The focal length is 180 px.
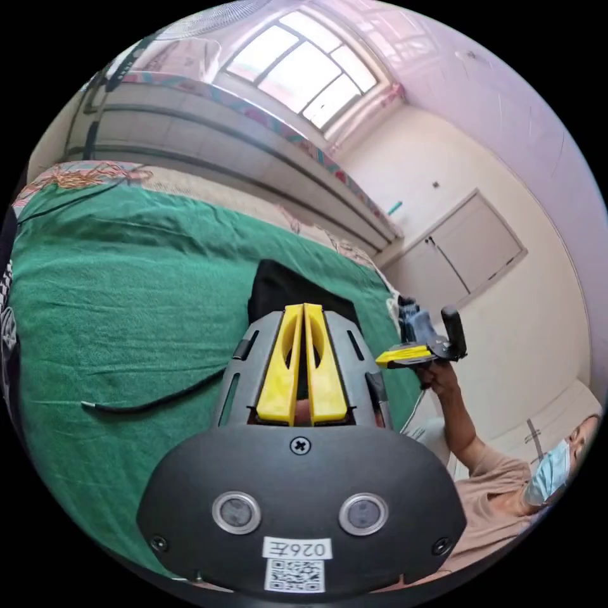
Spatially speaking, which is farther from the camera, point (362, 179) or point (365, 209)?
point (362, 179)

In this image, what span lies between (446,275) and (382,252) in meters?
1.30

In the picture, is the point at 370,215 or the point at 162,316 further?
the point at 370,215

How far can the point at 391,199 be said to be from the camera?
293.3 centimetres

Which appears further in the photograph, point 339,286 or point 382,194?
point 382,194

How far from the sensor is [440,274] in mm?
2533

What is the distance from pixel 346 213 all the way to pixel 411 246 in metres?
1.67

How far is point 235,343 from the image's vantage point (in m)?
0.35

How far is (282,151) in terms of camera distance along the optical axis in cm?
105.7

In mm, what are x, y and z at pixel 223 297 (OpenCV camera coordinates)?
(-189, -28, 387)

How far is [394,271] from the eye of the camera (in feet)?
10.12

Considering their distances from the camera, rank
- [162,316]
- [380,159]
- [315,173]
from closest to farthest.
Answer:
[162,316] → [315,173] → [380,159]

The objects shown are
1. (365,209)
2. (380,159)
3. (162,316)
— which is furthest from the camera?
(380,159)

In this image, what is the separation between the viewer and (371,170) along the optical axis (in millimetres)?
3067

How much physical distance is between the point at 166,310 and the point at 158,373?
0.404 feet

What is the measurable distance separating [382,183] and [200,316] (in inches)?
164.49

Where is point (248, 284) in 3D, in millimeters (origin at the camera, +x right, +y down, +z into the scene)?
(-154, -70, 464)

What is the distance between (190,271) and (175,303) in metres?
0.10

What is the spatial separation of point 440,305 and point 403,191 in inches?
90.34

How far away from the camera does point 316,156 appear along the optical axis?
1.19 m

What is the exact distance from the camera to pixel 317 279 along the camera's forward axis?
72.7 centimetres

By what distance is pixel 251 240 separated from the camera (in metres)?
0.55

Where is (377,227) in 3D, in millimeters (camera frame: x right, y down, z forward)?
(1125, -1289, 2477)
